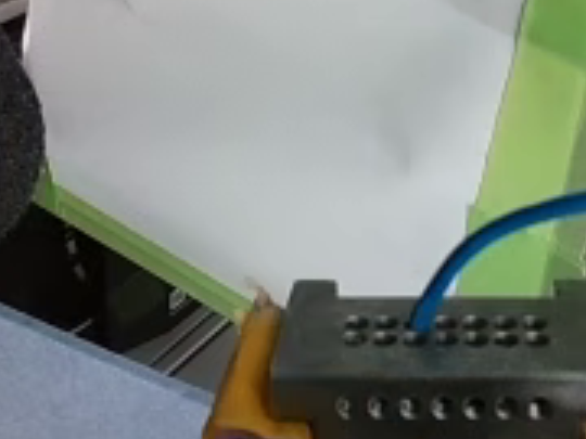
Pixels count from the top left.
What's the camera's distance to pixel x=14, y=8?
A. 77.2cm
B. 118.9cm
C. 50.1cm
C. 50.1cm
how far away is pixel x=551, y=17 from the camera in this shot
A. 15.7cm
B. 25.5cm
B. 25.5cm
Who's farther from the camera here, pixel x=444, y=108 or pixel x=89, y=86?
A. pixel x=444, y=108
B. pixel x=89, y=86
B. pixel x=89, y=86
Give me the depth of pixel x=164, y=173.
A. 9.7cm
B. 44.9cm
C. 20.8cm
B. 44.9cm
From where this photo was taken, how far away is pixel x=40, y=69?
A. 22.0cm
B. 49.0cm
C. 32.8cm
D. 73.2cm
B. 49.0cm
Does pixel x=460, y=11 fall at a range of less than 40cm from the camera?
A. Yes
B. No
A. Yes
